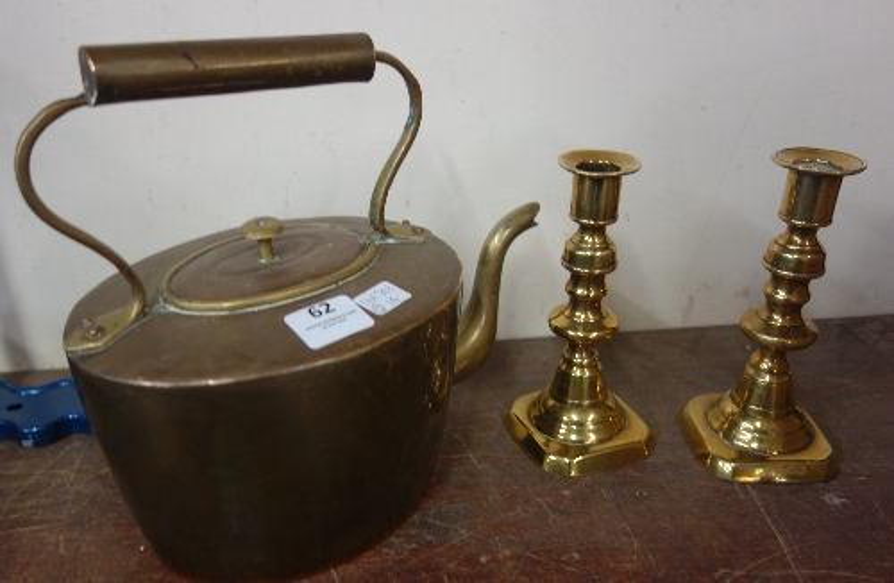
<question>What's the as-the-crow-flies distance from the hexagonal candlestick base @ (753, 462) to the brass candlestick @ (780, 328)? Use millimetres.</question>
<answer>75mm</answer>
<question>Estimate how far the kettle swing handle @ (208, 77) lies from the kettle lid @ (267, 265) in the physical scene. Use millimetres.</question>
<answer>92mm</answer>
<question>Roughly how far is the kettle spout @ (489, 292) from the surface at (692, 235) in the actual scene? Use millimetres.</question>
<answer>205mm</answer>
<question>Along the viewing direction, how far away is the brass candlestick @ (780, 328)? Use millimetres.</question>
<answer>495mm</answer>
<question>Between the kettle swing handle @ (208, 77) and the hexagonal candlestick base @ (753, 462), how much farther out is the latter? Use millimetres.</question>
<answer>110mm</answer>
